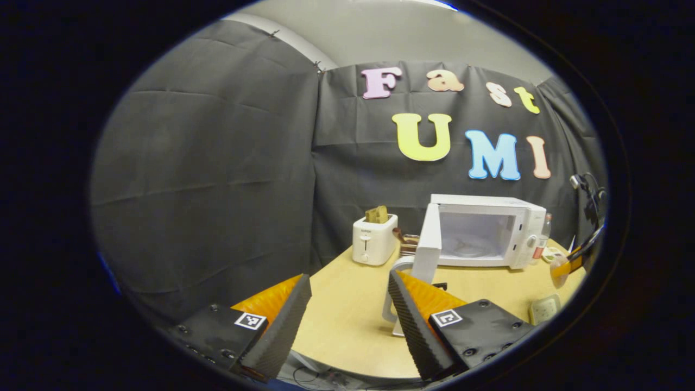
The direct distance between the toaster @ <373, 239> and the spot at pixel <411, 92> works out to 105.9 cm.
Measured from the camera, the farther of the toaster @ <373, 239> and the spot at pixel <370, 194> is the spot at pixel <370, 194>.
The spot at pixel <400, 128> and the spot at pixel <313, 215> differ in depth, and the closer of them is the spot at pixel <400, 128>.
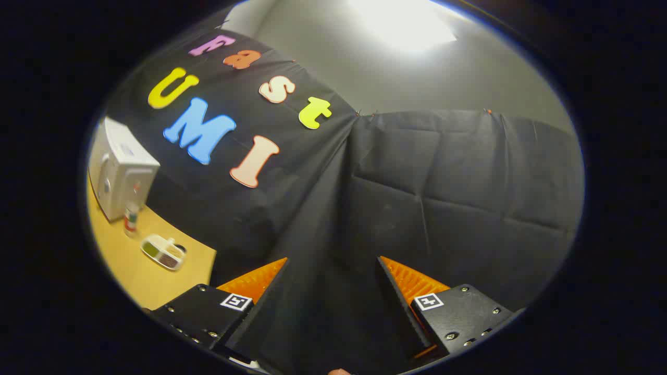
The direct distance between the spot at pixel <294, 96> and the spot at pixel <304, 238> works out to 98.4 cm.
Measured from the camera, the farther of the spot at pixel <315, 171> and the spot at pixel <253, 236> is the spot at pixel <315, 171>.
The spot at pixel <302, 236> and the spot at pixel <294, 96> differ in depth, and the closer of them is the spot at pixel <302, 236>.
